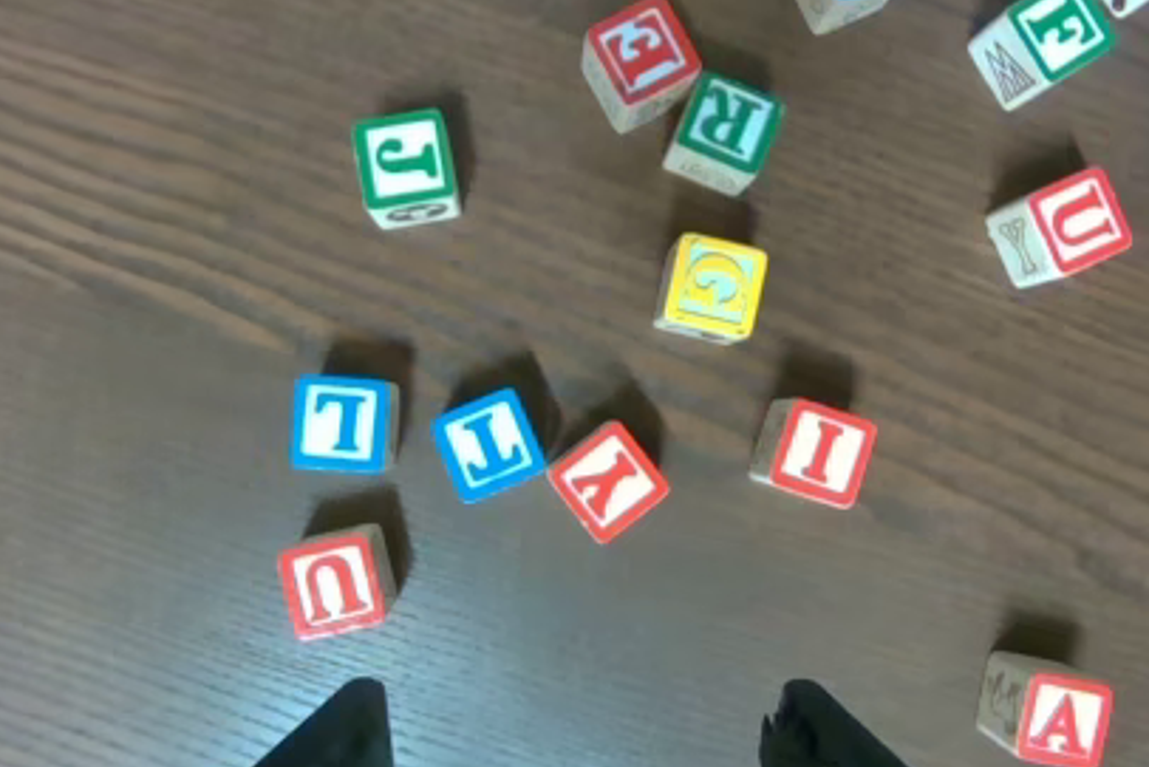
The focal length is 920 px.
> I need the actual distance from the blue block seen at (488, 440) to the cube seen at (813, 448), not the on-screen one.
0.109 meters
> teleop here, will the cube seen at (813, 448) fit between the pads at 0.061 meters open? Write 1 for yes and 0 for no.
1
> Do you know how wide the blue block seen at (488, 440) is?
0.031 meters
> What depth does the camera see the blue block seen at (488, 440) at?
0.303 meters
